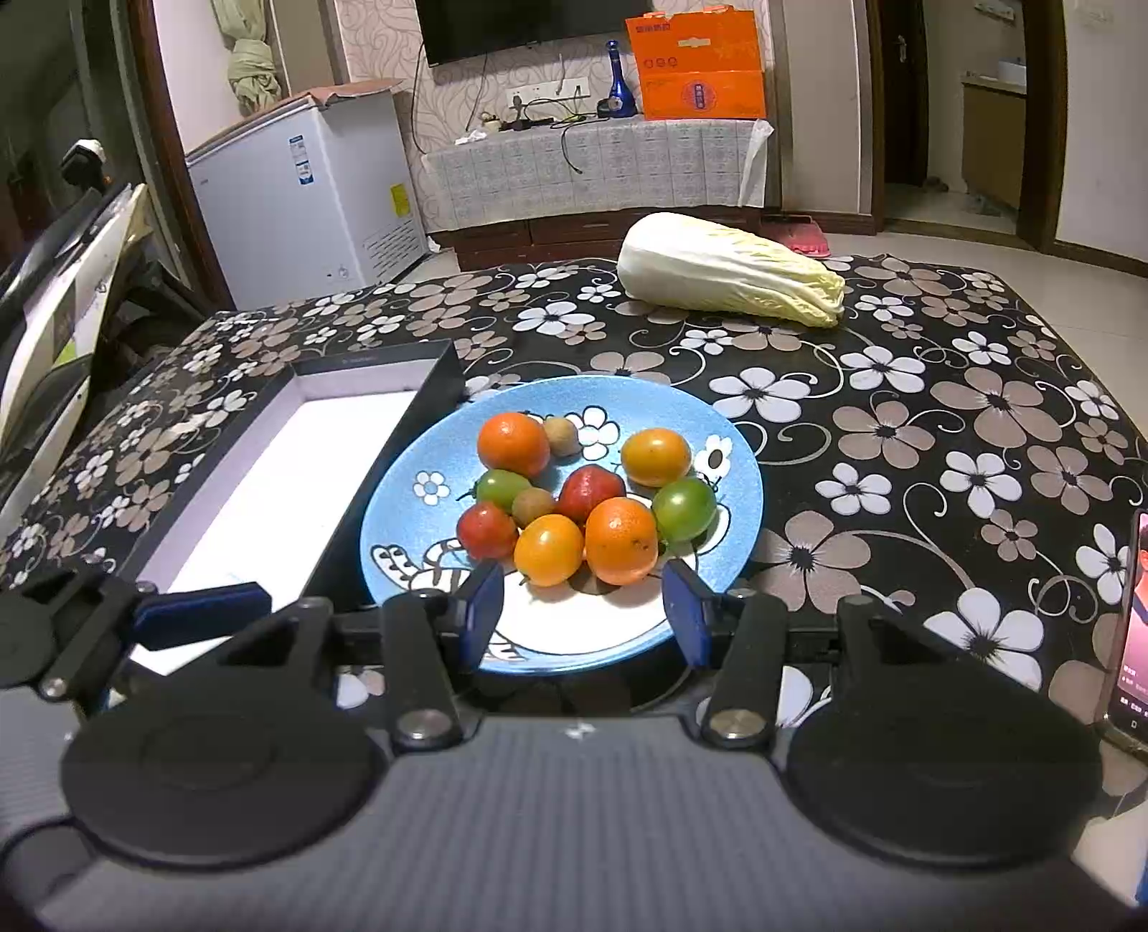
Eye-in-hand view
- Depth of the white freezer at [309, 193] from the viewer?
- 1654 mm.
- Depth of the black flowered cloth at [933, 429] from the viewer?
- 305 mm.
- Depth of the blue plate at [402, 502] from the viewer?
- 293 mm.
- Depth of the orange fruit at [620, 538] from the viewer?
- 230 mm.
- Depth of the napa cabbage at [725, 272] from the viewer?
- 427 mm.
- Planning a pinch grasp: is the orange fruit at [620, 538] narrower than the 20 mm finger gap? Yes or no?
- No.
